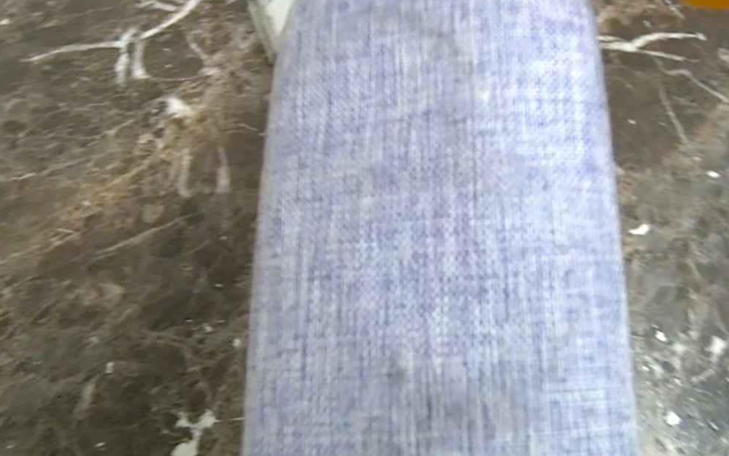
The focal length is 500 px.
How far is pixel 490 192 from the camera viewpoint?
0.071 meters

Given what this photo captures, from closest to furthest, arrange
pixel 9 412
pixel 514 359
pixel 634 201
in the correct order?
pixel 514 359, pixel 9 412, pixel 634 201

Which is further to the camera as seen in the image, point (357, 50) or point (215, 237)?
point (215, 237)

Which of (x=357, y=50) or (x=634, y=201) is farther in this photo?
(x=634, y=201)

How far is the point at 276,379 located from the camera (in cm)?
7.5

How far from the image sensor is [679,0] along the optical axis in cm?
28.9

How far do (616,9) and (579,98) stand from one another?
0.265m

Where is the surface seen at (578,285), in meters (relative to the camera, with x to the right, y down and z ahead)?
(0.031, 0.008, 0.067)

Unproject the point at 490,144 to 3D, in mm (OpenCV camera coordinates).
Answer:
(19, -12, 73)

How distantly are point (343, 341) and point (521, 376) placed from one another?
0.026 m

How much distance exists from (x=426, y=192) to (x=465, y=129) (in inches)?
0.43

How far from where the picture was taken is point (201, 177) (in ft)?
0.794

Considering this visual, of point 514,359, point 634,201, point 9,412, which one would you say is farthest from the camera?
point 634,201

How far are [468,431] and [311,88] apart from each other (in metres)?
0.056

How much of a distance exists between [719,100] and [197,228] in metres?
0.285

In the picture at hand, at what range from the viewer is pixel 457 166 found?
2.89 inches

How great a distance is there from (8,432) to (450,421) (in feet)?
0.649

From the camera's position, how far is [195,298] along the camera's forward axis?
0.718 ft

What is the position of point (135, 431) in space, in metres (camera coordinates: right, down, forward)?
(-0.082, 0.071, 0.199)

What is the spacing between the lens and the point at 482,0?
80mm

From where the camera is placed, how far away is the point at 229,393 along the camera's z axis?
0.203m

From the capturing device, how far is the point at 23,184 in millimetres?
242

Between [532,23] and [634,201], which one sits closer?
[532,23]
